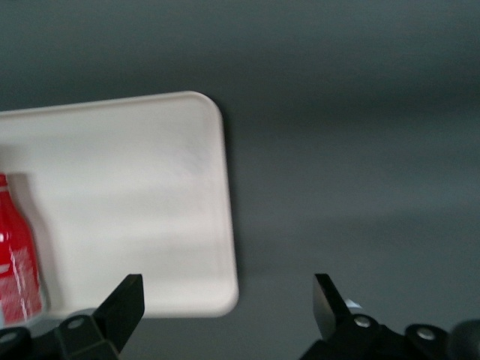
axial distance tip to the coke bottle = 175 mm
jaw alignment to the coke bottle = 258 mm to the left, 104 mm down
